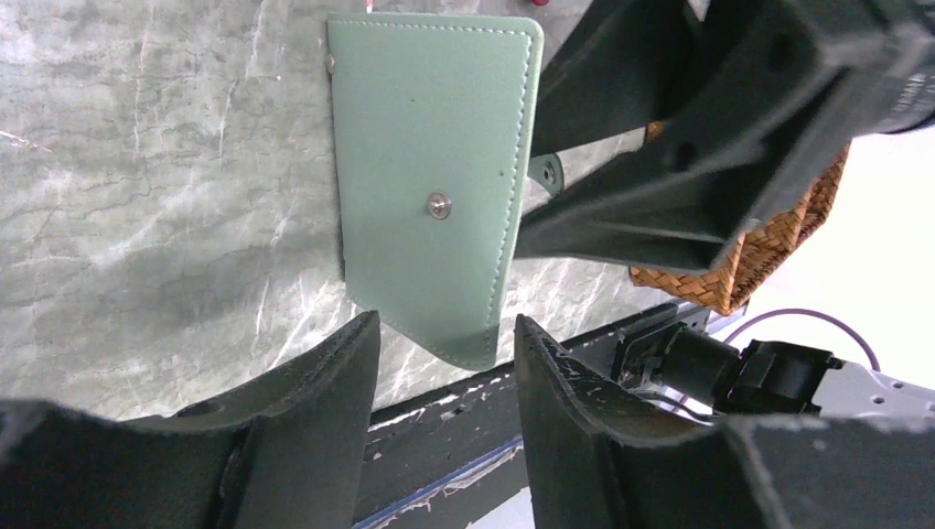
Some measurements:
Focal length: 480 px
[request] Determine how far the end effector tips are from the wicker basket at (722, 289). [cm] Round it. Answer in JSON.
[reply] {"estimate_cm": 26}
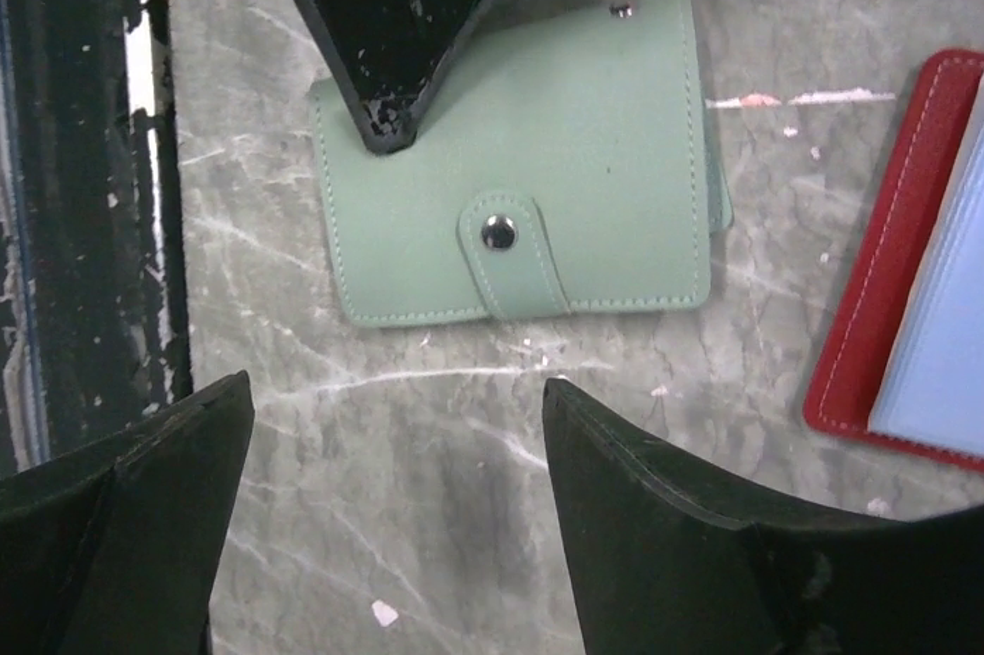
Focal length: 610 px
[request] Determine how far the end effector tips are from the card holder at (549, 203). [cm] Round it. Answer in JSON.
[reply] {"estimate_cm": 6}
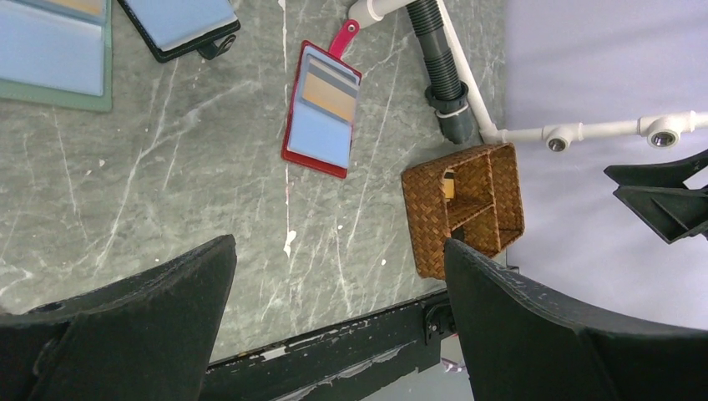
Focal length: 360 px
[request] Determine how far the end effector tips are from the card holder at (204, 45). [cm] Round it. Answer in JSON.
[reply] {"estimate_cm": 33}
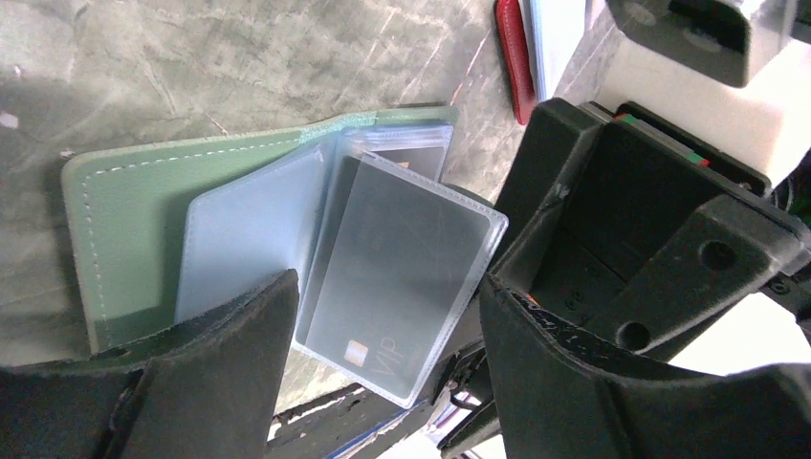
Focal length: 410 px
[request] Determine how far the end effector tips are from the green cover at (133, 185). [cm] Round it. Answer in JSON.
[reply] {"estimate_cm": 8}
